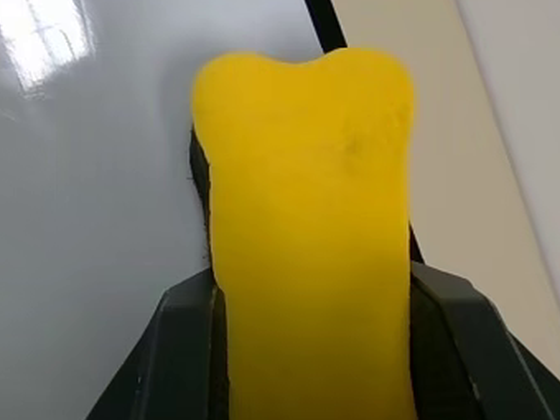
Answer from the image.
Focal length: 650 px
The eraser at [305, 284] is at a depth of 88mm.
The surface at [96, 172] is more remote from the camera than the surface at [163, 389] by 41mm.
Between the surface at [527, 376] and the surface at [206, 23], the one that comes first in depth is the surface at [527, 376].
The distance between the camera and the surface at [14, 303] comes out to 105mm.
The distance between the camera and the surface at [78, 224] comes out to 108mm.
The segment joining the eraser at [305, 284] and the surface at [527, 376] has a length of 30mm.
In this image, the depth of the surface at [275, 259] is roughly 89mm.
